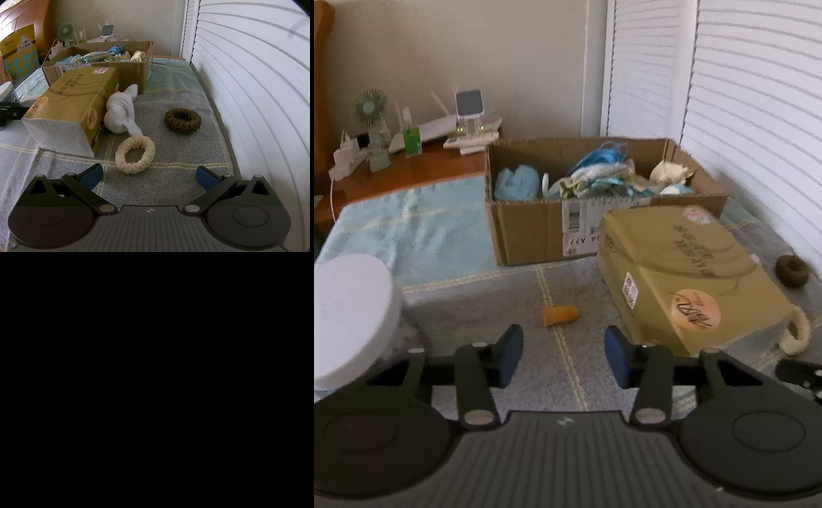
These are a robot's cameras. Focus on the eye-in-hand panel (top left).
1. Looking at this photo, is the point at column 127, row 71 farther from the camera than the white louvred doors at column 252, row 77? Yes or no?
yes
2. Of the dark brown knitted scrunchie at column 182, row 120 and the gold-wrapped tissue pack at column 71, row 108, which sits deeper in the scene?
the dark brown knitted scrunchie
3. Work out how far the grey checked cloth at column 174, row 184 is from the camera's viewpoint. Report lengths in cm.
14.2 cm
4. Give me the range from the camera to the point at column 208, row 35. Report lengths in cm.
26.5 cm
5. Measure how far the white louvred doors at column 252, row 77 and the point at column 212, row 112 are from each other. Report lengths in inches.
3.8 in
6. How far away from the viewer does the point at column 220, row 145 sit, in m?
0.180 m
